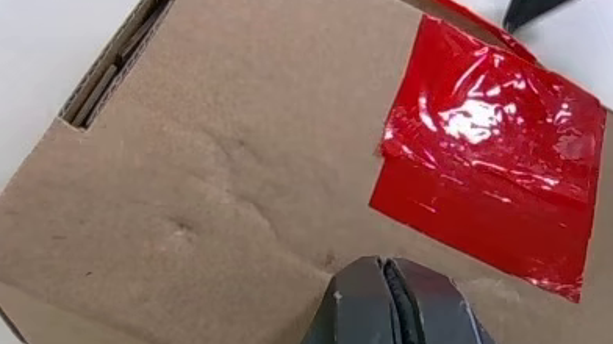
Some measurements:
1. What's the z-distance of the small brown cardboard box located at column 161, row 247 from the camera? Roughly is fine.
9cm
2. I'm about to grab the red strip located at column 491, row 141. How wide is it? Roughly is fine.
5cm
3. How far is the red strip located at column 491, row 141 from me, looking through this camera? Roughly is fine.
12cm
